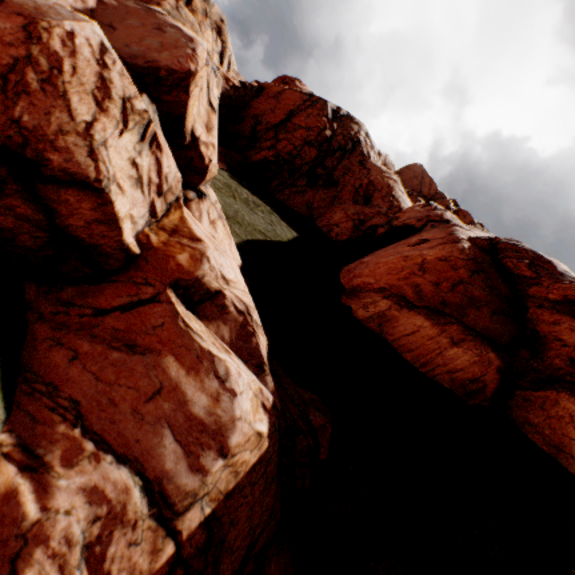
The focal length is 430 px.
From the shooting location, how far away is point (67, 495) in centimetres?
708

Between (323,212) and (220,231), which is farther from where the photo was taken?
(323,212)

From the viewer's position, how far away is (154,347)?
9.38 metres

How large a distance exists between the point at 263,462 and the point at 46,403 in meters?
4.68

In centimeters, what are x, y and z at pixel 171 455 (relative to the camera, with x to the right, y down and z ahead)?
(-219, 310, 837)

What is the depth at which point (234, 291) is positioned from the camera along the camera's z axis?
40.0 feet

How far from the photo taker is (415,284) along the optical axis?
20.1 meters

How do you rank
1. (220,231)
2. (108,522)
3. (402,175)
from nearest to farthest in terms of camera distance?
(108,522) → (220,231) → (402,175)

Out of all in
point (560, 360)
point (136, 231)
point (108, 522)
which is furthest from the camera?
point (560, 360)

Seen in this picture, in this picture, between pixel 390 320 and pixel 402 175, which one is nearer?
pixel 390 320

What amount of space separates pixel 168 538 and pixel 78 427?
8.18 feet

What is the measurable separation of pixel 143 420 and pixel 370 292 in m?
14.4

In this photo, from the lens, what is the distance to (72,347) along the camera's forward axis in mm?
8911

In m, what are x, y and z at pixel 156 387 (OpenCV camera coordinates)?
(-2.67, 1.99, 8.94)

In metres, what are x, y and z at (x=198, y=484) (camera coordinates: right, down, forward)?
(-1.68, 3.64, 8.41)

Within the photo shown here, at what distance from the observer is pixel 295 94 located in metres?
37.2

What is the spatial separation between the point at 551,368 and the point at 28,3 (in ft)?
70.7

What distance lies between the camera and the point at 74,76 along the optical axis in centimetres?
862

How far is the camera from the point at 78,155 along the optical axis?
8881 mm

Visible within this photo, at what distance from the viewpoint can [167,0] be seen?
14.8 metres

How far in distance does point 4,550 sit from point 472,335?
17098 mm

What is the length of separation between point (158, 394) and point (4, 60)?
7.24 metres

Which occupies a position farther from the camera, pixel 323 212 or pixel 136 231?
pixel 323 212
